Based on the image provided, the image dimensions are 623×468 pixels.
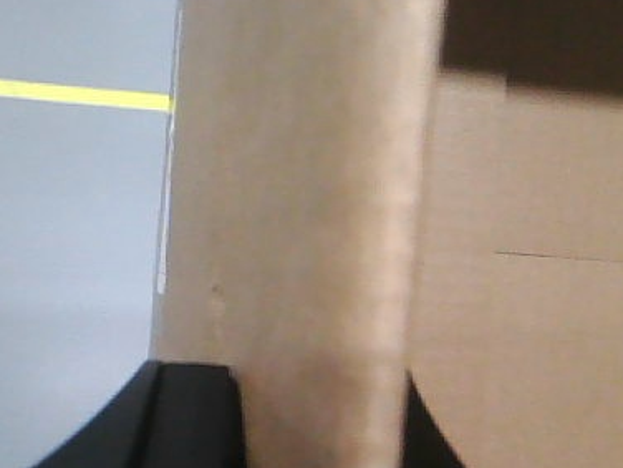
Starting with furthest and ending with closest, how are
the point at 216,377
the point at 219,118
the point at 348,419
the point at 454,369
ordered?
the point at 454,369 → the point at 219,118 → the point at 216,377 → the point at 348,419

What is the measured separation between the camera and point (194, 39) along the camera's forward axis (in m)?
0.187

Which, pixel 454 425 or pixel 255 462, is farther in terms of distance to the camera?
pixel 454 425

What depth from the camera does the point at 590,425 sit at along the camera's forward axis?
1.139 feet

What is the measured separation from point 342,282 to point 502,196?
277mm

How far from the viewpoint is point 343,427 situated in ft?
0.247

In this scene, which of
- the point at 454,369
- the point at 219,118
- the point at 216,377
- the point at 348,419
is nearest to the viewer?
the point at 348,419

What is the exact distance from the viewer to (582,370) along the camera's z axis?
1.123ft

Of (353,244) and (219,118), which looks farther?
(219,118)

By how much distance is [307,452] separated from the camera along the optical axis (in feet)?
0.262

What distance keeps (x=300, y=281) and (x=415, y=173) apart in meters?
0.019

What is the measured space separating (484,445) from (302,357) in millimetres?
264

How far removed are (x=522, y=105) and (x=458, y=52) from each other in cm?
4.3

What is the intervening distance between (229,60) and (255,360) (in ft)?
0.184

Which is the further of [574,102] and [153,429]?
[574,102]

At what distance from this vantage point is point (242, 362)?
107 millimetres

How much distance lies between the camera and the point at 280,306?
3.68 inches

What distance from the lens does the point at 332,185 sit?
84 mm

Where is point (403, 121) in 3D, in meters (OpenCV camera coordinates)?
(0.009, -0.010, 0.077)

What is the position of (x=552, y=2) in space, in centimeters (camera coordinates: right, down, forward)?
(9.8, -9.5, 34.4)

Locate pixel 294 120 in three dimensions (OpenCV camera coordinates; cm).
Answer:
(-0.2, -1.4, 9.8)

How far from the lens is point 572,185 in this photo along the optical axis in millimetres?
341
